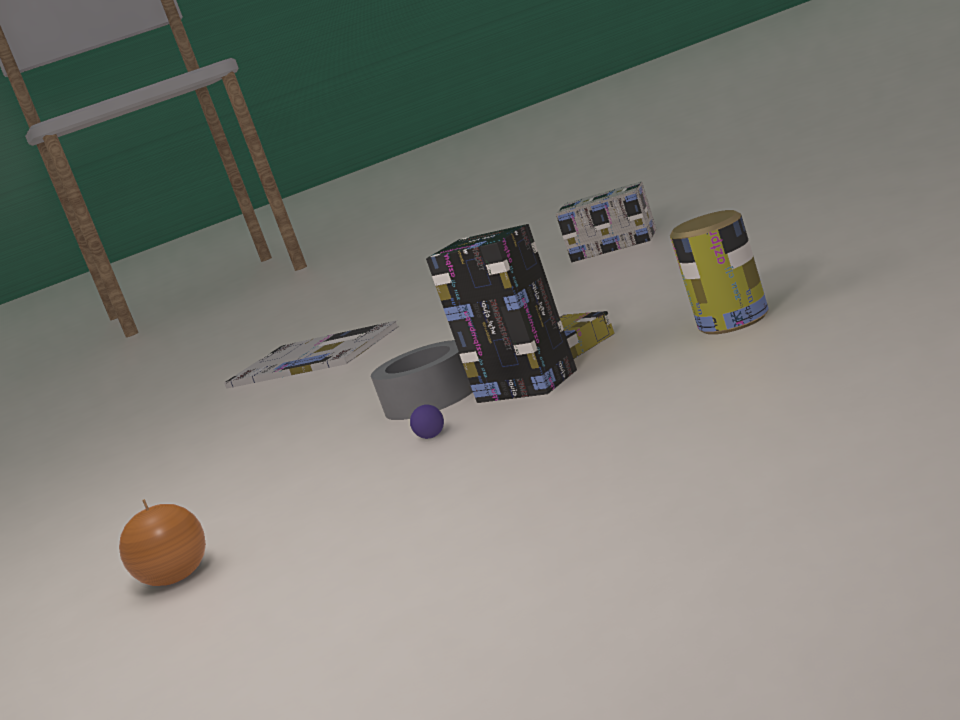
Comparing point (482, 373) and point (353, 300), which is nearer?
point (482, 373)

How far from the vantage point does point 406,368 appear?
1.485 meters

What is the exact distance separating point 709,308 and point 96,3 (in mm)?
2129

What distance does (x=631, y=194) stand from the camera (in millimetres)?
1867

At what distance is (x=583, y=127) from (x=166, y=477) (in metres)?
2.360

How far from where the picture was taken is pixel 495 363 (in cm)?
135.0

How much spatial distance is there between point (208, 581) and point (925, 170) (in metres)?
1.099

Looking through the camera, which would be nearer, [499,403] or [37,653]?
[37,653]

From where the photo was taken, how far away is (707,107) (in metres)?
3.147

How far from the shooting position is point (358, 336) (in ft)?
6.160

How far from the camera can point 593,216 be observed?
6.205 ft

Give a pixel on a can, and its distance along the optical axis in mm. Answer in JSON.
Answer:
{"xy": [719, 272], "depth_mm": 1303}

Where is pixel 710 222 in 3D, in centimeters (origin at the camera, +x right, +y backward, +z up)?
(23.0, -131.1, 13.7)

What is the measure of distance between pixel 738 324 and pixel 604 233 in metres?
0.602

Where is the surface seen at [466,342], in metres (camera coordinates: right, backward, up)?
(-0.014, -1.359, 0.018)

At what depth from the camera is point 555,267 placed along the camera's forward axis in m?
1.929

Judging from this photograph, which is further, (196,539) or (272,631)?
(196,539)

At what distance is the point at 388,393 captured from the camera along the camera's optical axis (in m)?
1.416
